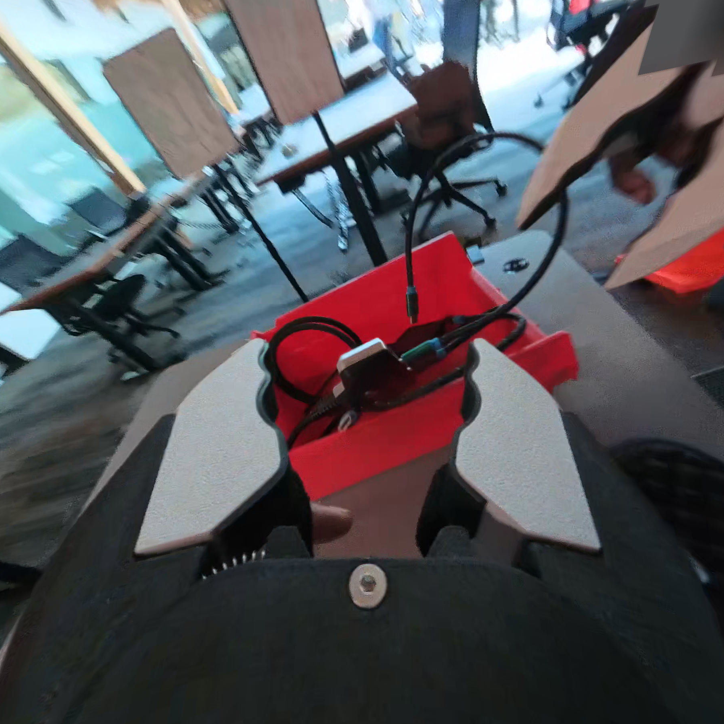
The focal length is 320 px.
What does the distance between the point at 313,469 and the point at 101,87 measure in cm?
677.9

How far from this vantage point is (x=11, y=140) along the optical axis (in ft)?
12.71

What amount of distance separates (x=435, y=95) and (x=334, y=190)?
1846 millimetres

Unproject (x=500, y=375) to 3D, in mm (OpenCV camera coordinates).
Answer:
(43, 4, 100)

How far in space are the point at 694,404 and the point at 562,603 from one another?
31.9 centimetres

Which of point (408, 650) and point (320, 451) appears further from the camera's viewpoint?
point (320, 451)

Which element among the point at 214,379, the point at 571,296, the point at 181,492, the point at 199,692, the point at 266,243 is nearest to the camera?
the point at 199,692

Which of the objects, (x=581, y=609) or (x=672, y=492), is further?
(x=672, y=492)

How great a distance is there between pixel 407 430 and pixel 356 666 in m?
0.24

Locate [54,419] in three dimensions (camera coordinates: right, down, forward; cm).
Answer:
(-231.9, 43.4, 251.4)

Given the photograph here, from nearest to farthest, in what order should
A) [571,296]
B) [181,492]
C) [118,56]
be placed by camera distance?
1. [181,492]
2. [571,296]
3. [118,56]

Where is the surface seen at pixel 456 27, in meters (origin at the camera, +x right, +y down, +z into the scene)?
(0.455, -1.603, 1.544)

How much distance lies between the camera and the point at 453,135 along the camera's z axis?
1.65 m

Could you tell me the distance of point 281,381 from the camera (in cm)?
39.1

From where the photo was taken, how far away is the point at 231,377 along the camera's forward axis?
10.2 centimetres

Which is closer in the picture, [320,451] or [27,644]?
[27,644]

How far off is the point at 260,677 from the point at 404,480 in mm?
290

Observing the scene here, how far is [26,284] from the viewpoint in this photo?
2.21m

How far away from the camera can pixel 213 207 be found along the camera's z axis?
372.9cm

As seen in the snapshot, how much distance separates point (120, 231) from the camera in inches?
85.78

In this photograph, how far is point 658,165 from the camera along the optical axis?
161.9cm

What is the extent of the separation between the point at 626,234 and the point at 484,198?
0.93m

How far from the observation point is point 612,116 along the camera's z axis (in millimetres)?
147
